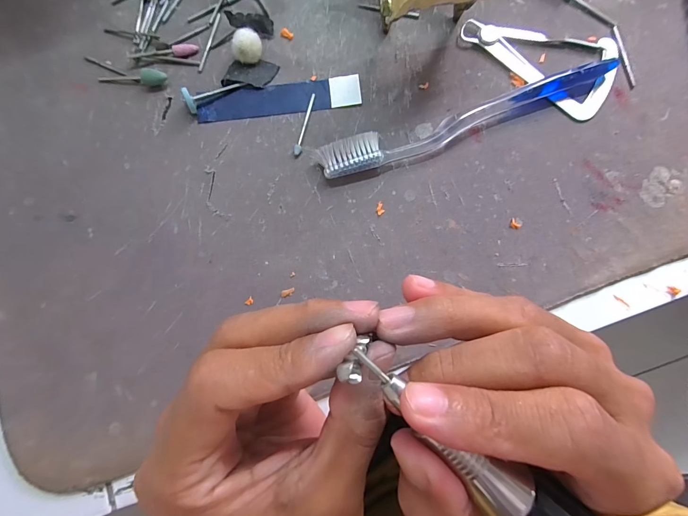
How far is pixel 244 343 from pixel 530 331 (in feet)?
0.29

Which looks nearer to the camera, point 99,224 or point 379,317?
point 379,317

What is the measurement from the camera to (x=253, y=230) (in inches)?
7.98

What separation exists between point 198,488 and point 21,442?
0.483 ft

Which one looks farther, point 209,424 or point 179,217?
point 179,217

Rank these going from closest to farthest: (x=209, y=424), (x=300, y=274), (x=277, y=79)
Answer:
(x=209, y=424)
(x=300, y=274)
(x=277, y=79)

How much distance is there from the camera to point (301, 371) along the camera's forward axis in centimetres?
9.8

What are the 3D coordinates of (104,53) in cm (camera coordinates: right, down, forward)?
(-15.8, -13.5, 22.6)

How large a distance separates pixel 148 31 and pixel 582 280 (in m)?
0.31

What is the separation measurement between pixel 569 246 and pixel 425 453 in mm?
160

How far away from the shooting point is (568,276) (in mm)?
195

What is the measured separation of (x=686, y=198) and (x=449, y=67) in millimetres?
162

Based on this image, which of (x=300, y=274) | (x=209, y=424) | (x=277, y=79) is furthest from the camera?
(x=277, y=79)

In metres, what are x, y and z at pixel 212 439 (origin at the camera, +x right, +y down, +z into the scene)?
(-0.038, 0.053, 0.100)

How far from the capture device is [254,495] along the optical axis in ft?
0.37

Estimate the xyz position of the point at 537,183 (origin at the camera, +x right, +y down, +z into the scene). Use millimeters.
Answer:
(116, -45, 206)

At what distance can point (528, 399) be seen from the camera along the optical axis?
0.300 ft

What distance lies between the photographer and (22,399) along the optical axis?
18.3 cm

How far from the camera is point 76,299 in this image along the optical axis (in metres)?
0.20

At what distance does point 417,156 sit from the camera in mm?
209

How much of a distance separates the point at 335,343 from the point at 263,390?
2.4 cm

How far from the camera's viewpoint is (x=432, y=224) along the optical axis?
0.20 meters
